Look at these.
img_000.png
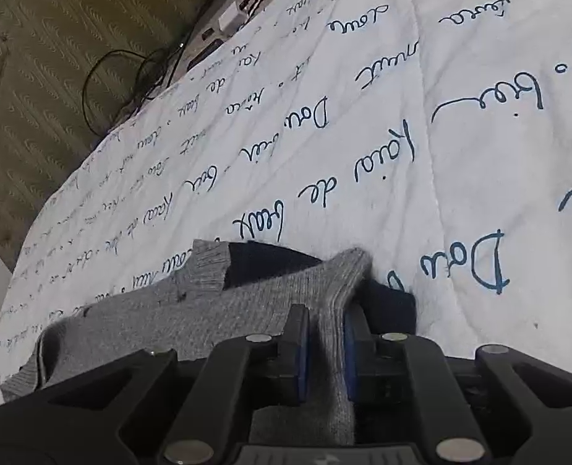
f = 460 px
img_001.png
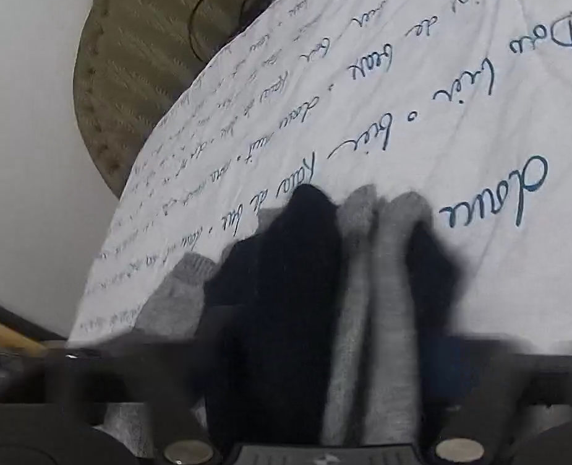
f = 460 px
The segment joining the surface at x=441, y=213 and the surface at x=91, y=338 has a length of 55.8 centimetres.
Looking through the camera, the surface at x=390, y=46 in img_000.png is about 24.2 centimetres away.
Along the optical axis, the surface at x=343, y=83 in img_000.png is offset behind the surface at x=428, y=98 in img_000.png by 6.1 centimetres.
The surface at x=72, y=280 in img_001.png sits 115.8 centimetres from the camera.
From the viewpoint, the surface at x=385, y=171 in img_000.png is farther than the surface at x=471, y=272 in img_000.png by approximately 5.5 centimetres.
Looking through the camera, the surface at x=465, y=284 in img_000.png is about 14.2 centimetres away.
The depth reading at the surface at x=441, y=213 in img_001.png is 15.7 centimetres.
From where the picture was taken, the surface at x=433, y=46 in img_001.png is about 21.4 centimetres away.
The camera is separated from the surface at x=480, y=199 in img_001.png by 14.6 centimetres.
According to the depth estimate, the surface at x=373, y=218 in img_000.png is 19.0 centimetres from the camera.
